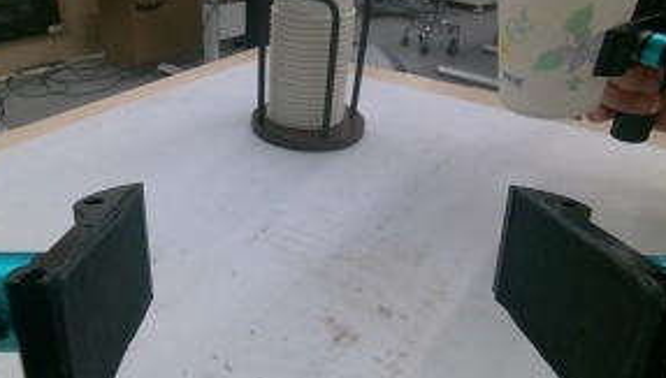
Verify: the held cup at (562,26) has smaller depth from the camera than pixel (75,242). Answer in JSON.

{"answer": false}

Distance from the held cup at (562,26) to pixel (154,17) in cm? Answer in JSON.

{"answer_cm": 268.5}

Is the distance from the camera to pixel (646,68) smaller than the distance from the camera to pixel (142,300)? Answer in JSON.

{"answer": false}

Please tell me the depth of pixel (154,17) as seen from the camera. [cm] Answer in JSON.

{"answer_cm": 258.9}

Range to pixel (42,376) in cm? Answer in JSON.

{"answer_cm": 6.6}

